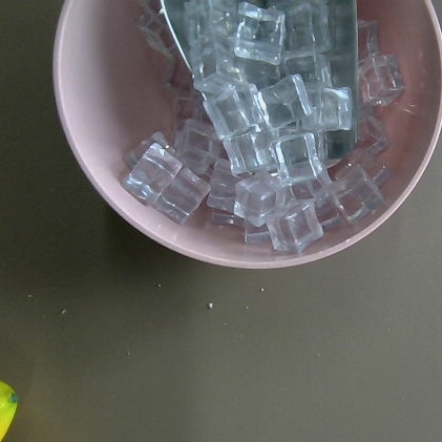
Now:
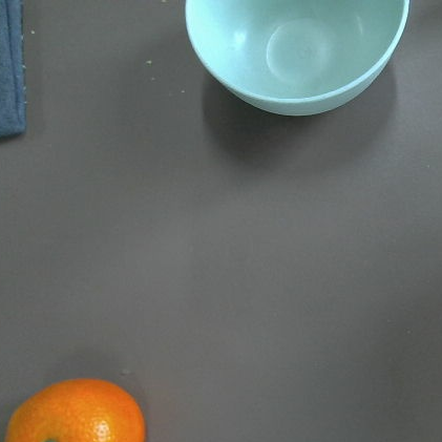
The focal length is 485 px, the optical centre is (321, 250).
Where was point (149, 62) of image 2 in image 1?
out of view
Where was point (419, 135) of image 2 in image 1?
out of view
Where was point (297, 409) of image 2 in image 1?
out of view
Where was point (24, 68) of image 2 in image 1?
out of view
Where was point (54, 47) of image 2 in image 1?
out of view
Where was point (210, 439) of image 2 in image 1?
out of view
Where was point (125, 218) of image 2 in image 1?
out of view
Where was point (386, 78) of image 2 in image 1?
out of view
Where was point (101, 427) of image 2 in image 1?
out of view
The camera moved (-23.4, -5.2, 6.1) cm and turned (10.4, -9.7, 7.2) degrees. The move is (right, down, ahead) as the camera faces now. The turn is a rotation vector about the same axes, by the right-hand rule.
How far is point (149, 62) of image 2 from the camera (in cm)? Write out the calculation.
Match in image 1: out of view, so can't triangulate
Estimated depth ≈ 35.7 cm
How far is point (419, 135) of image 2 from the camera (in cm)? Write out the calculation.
Match in image 1: out of view, so can't triangulate
Estimated depth ≈ 33.2 cm
